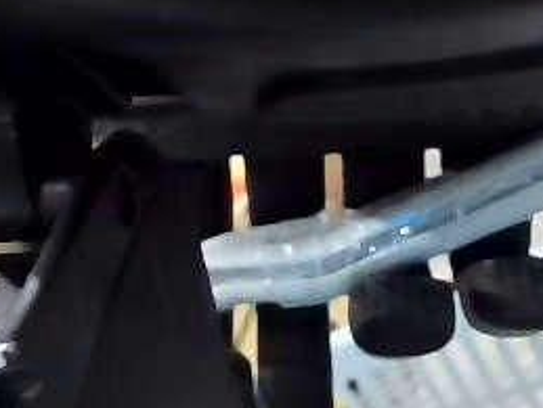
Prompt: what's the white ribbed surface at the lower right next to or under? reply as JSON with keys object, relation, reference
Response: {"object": "white ribbed surface", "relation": "below", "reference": "black rounded pads"}

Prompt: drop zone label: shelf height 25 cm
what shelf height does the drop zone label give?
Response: The shelf height is 25 cm.

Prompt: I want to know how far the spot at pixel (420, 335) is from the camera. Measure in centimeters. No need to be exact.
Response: Roughly 12 centimeters.

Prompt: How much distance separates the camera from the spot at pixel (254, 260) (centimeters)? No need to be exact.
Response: Roughly 10 centimeters.

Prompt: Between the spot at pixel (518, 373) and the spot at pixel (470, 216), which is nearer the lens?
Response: The spot at pixel (470, 216).

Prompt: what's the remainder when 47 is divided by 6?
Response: 5

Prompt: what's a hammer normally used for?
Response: driving in nails

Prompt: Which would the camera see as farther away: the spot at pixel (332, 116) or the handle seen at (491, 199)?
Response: The handle seen at (491, 199).

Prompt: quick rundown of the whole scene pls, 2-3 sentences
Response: A shiny, slightly bent silver tube crosses the view, rising towards the right edge. Around it are mostly dark black parts, with narrow light and yellowish gaps showing between them. The image is close up and fairly blurry.

